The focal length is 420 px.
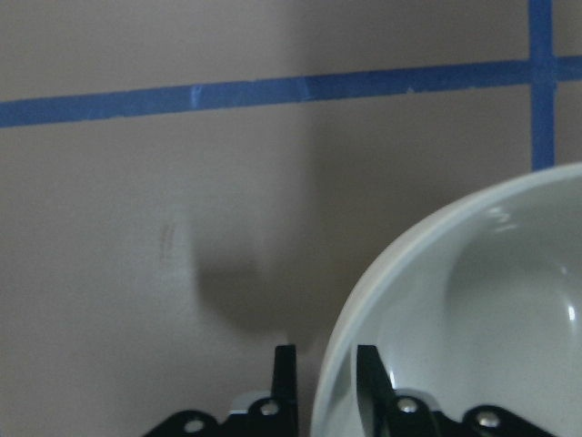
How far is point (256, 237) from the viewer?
17.6 centimetres

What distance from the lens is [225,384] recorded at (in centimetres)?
18.2

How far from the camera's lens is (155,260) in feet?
0.573

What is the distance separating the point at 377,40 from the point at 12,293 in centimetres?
18.0

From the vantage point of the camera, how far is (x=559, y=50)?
17.4cm

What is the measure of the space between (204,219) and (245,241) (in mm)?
19

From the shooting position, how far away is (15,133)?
0.165 meters

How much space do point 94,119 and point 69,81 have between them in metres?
0.016

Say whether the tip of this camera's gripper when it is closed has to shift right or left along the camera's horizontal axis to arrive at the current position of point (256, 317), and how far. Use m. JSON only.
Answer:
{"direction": "left", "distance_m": 0.028}

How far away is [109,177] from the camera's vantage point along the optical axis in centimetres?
16.9

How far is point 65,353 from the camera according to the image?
17.6cm

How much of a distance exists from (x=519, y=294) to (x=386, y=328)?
0.061 metres

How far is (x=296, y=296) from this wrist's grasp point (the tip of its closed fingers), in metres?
0.033

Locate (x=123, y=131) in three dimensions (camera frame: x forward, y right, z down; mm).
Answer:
(167, -67, -35)

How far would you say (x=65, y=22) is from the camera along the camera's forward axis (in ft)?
0.521

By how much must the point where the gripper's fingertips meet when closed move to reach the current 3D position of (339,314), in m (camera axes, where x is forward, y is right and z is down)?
(0.021, 0.007, -0.017)

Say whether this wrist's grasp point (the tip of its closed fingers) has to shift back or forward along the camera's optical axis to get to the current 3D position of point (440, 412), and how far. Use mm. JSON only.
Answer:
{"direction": "back", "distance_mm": 52}

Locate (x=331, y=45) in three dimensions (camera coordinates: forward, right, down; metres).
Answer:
(0.167, 0.015, -0.069)

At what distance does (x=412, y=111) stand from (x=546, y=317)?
0.108 meters

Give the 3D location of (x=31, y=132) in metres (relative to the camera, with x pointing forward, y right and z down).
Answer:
(0.165, -0.103, -0.034)

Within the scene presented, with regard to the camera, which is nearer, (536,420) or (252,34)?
(252,34)

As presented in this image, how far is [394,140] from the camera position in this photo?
174 mm
